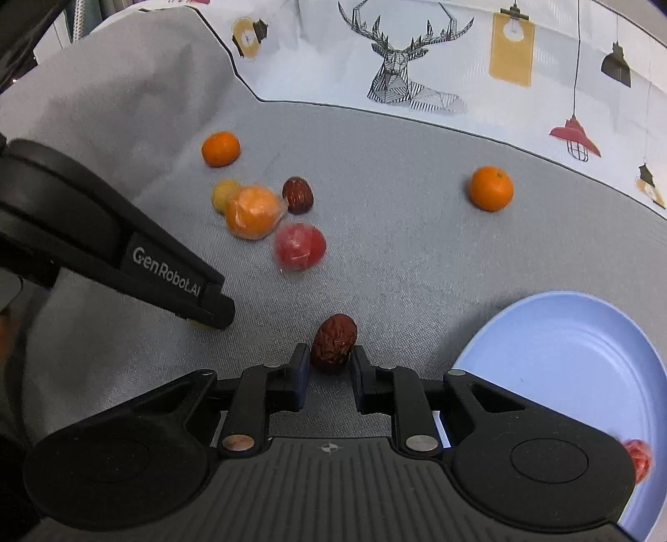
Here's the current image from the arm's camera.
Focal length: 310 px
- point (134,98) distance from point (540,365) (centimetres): 38.8
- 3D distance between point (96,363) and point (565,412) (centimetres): 31.4
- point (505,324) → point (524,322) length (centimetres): 1.7
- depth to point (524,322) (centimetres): 15.8
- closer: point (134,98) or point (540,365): point (540,365)
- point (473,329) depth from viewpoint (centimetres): 17.8
